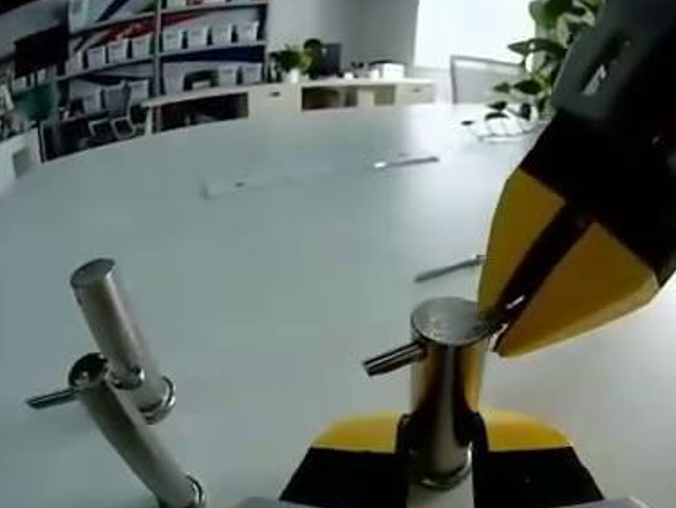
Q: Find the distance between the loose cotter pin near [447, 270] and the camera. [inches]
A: Around 9.0 inches.
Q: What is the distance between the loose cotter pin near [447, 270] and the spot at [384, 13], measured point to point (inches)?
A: Best guess: 208.6 inches.
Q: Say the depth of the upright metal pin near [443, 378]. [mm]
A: 89 millimetres, roughly.
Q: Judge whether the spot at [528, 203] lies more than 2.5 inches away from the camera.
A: yep
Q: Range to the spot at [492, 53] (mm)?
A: Roughly 2969 millimetres.
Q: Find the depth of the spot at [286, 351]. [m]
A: I'd say 0.176 metres.
